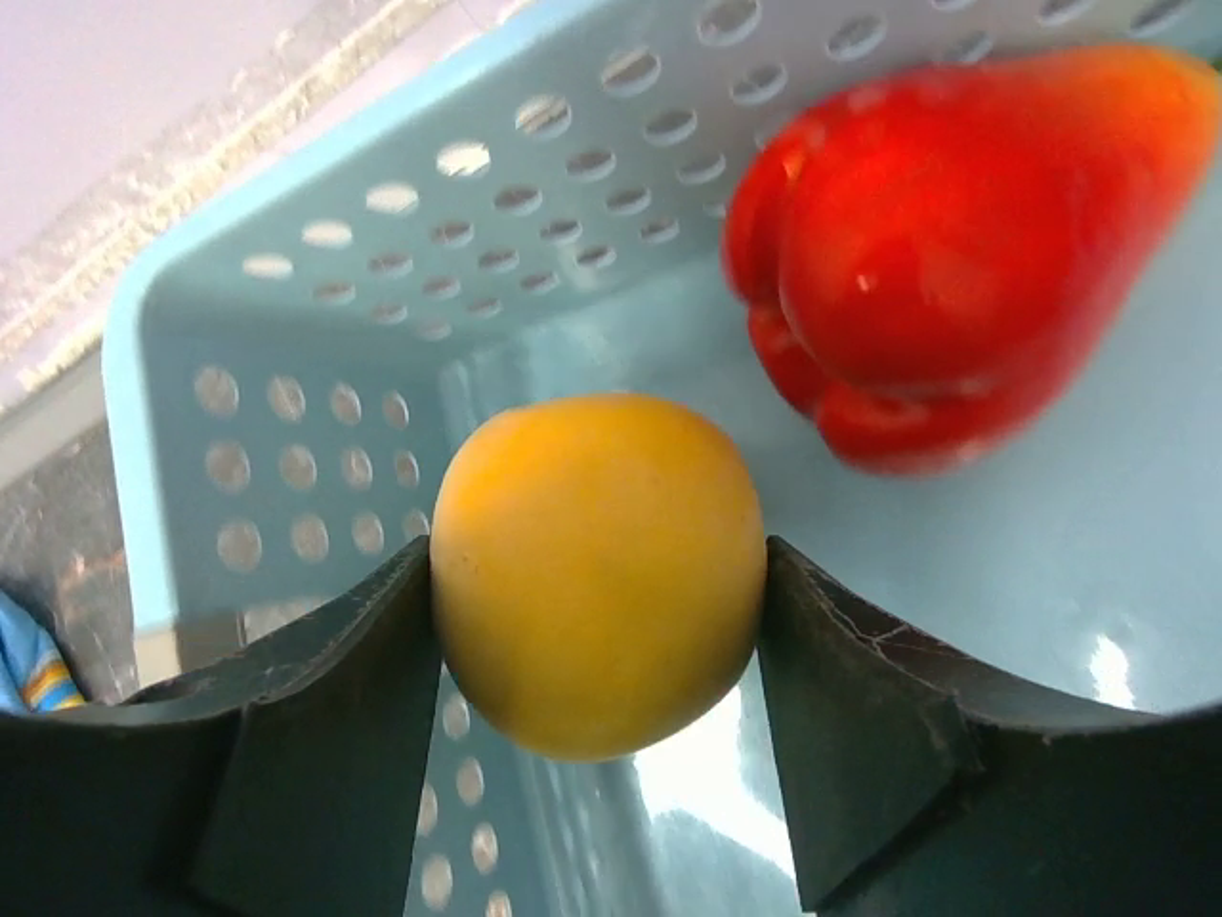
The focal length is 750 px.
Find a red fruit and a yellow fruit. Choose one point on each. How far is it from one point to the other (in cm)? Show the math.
Red fruit: at (948, 230), depth ≈ 9.6 cm
Yellow fruit: at (600, 562), depth ≈ 10.9 cm
Gap in the image plane ≈ 6.4 cm
Depth gap = 10.9 - 9.6 = 1.3 cm
Straight-line distance = sqrt(gap in the image plane^2 + depth gap^2) = sqrt(6.4^2 + 1.3^2) = 6.5 cm
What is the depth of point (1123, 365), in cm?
13.5
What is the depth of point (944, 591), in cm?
14.7
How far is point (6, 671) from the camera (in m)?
0.26
